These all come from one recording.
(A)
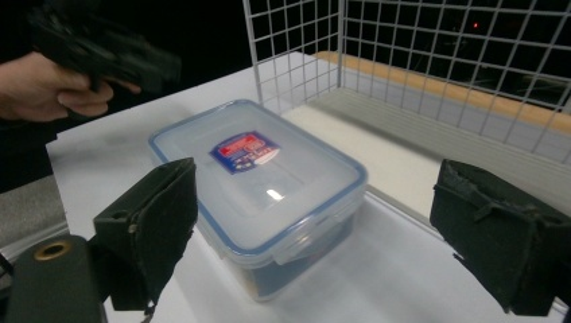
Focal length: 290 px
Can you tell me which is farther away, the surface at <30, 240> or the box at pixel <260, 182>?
surface at <30, 240>

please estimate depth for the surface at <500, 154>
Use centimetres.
31.2

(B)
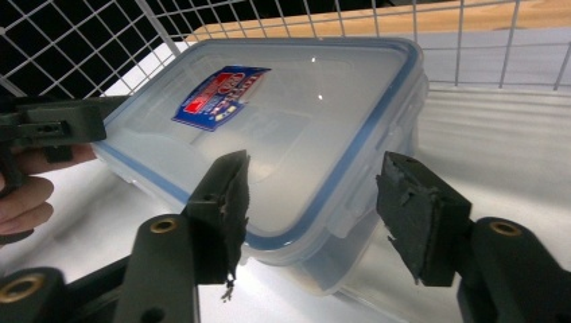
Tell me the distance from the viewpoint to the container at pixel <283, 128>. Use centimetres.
14.8

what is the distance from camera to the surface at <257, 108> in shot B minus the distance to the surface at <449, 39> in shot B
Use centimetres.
-8.2

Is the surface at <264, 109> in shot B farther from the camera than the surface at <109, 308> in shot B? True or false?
true

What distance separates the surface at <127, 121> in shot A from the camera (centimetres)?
46.1

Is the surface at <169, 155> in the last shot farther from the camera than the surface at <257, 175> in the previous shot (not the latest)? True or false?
false

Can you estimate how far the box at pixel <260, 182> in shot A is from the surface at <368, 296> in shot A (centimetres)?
11.6

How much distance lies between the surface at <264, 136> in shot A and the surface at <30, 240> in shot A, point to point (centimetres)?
129.9

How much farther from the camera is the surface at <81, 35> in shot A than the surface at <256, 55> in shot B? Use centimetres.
7.7

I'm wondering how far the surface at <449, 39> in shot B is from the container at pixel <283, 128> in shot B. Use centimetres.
19.9

